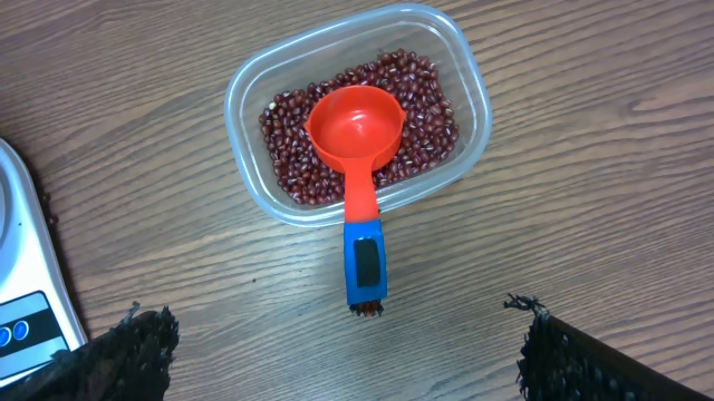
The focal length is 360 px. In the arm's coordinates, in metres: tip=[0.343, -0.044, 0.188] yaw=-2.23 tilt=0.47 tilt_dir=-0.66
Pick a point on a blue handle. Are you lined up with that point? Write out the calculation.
Blue handle: at (365, 255)
Going straight down, the gripper lands at: (355, 270)
Error right in the image ≈ 0.006 m
Error up in the image ≈ 0.007 m
Image right, in the arm's axes = (cos(yaw), sin(yaw)) = (cos(-2.23), sin(-2.23)) = (-0.612, -0.790)
Image up, in the arm's axes = (-sin(yaw), cos(yaw)) = (0.790, -0.612)
Move = error right × image right + error up × image up = 0.006 × (-0.612, -0.790) + 0.007 × (0.790, -0.612) = (0.002, -0.009) m
Target = tip + move = (0.343, -0.044) + (0.002, -0.009) = (0.345, -0.053) m
Length of the move = √(0.002² + (-0.009)²) = 0.009 m
Lined up (within 0.02 m)? 0.009 < 0.02, so yes
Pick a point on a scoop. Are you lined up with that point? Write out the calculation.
Scoop: at (353, 126)
Going straight down, the gripper lands at: (355, 270)
Error right in the image ≈ -0.002 m
Error up in the image ≈ 0.094 m
Image right, in the arm's axes = (cos(yaw), sin(yaw)) = (cos(-2.23), sin(-2.23)) = (-0.612, -0.790)
Image up, in the arm's axes = (-sin(yaw), cos(yaw)) = (0.790, -0.612)
Move = error right × image right + error up × image up = -0.002 × (-0.612, -0.790) + 0.094 × (0.790, -0.612) = (0.075, -0.056) m
Target = tip + move = (0.343, -0.044) + (0.075, -0.056) = (0.418, -0.100) m
Length of the move = √(0.075² + (-0.056)²) = 0.094 m
Lined up (within 0.02 m)? 0.094 ≥ 0.02, so no
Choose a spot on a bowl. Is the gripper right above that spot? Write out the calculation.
Bowl: at (413, 27)
Going straight down, the gripper lands at: (355, 270)
Error right in the image ≈ 0.037 m
Error up in the image ≈ 0.151 m
Image right, in the arm's axes = (cos(yaw), sin(yaw)) = (cos(-2.23), sin(-2.23)) = (-0.612, -0.790)
Image up, in the arm's axes = (-sin(yaw), cos(yaw)) = (0.790, -0.612)
Move = error right × image right + error up × image up = 0.037 × (-0.612, -0.790) + 0.151 × (0.790, -0.612) = (0.097, -0.122) m
Target = tip + move = (0.343, -0.044) + (0.097, -0.122) = (0.440, -0.166) m
Length of the move = √(0.097² + (-0.122)²) = 0.156 m
Lined up (within 0.02 m)? 0.156 ≥ 0.02, so no
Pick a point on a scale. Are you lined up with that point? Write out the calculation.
Scale: at (40, 328)
Going straight down, the gripper lands at: (355, 270)
Error right in the image ≈ -0.241 m
Error up in the image ≈ -0.059 m
Image right, in the arm's axes = (cos(yaw), sin(yaw)) = (cos(-2.23), sin(-2.23)) = (-0.612, -0.790)
Image up, in the arm's axes = (-sin(yaw), cos(yaw)) = (0.790, -0.612)
Move = error right × image right + error up × image up = -0.241 × (-0.612, -0.790) + (-0.059) × (0.790, -0.612) = (0.101, 0.226) m
Target = tip + move = (0.343, -0.044) + (0.101, 0.226) = (0.444, 0.182) m
Length of the move = √(0.101² + 0.226²) = 0.248 m
Lined up (within 0.02 m)? 0.248 ≥ 0.02, so no
